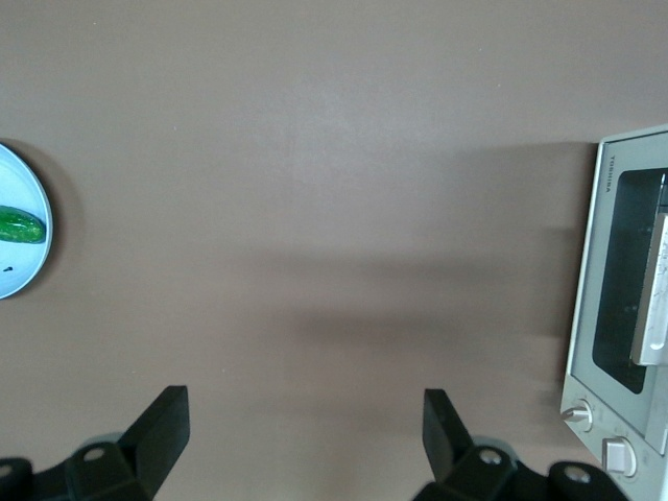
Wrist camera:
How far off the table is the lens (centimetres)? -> 53.3 cm
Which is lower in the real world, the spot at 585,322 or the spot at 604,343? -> the spot at 585,322
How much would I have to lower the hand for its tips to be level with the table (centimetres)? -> 38.9 cm
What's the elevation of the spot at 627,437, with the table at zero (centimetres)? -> 15.3 cm
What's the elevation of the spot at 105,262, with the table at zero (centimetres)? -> 0.0 cm
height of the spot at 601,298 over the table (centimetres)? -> 5.5 cm
